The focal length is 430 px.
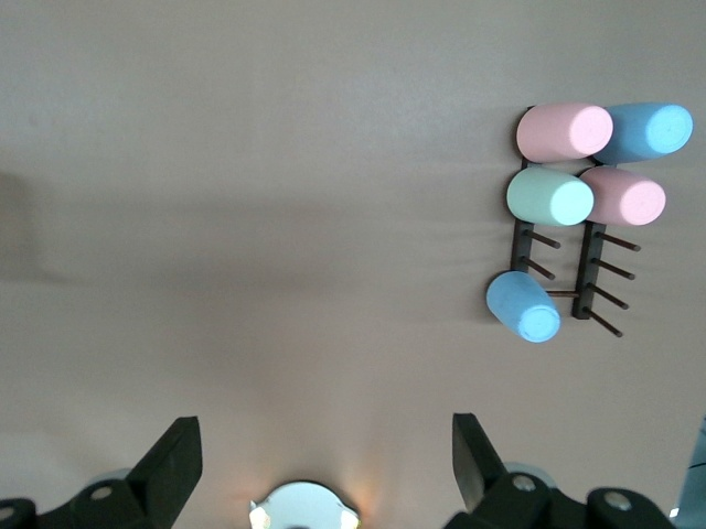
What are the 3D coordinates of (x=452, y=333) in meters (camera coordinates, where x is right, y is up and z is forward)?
(0.154, -0.107, 0.678)

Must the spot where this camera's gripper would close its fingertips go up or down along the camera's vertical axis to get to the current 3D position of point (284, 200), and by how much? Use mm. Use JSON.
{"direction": "up", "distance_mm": 156}

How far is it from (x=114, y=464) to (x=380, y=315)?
539 millimetres

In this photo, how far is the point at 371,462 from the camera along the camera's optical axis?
742 millimetres

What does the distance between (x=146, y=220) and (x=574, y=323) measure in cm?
67.7

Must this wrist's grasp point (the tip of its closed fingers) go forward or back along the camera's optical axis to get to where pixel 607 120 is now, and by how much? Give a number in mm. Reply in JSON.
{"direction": "forward", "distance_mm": 316}

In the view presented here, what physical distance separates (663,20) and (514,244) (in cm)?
34.6

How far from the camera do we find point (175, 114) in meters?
0.587

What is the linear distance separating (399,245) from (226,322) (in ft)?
0.969

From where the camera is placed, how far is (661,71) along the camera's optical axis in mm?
576

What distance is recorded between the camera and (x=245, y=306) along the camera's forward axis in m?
0.663

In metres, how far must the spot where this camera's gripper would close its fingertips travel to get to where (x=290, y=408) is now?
0.585

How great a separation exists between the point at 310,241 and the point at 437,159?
21.9cm

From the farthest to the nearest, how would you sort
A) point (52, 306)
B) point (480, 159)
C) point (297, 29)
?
1. point (52, 306)
2. point (480, 159)
3. point (297, 29)

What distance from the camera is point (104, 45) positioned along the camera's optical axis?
563 millimetres

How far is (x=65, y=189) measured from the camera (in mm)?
613

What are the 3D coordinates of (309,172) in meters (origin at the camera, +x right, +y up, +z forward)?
(-0.066, 0.134, 0.610)

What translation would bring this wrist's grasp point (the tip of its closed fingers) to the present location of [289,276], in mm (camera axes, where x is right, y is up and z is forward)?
(-89, 45, 487)

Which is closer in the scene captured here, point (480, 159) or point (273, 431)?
point (480, 159)

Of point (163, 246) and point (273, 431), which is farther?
point (273, 431)

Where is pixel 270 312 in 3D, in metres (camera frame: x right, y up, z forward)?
(-0.132, -0.072, 0.666)

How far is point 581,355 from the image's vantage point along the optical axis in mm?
691

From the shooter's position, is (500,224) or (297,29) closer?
(297,29)

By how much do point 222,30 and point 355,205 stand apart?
0.292m

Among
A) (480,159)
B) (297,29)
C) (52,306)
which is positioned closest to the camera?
(297,29)

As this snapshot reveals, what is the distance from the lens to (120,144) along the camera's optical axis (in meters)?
0.597

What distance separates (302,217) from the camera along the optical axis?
24.69 inches
